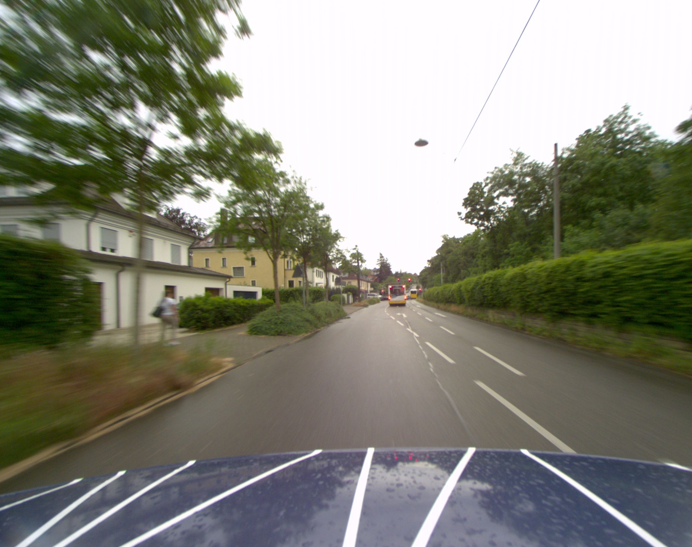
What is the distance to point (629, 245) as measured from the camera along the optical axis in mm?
16097

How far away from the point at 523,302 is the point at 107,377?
13.5 m

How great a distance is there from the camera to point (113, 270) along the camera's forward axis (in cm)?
1616

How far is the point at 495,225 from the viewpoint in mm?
40878

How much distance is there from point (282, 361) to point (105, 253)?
15249 mm

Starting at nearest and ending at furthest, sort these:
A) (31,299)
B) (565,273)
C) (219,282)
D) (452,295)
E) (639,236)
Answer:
(31,299), (565,273), (639,236), (219,282), (452,295)

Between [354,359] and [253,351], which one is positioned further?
[253,351]

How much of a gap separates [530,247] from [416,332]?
2382cm

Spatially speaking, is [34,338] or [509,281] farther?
[509,281]

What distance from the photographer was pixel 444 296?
1201 inches

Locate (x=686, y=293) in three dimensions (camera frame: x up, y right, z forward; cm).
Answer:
(-39, 674, 530)

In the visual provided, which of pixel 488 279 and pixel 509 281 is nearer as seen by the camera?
pixel 509 281

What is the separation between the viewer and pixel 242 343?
34.9 ft

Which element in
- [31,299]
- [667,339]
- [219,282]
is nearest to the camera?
[667,339]

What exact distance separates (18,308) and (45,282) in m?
0.75

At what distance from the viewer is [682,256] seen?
5.46 metres

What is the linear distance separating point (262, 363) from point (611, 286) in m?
9.14

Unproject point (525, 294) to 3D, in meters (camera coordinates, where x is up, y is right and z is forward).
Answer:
(-0.87, 7.51, 11.75)

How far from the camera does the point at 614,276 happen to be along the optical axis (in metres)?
6.88

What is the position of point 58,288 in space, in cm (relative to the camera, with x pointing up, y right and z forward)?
(-38, -649, 742)

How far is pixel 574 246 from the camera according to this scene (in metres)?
18.7

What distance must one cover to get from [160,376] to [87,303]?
4.62 meters

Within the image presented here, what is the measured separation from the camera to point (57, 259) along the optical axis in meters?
7.51
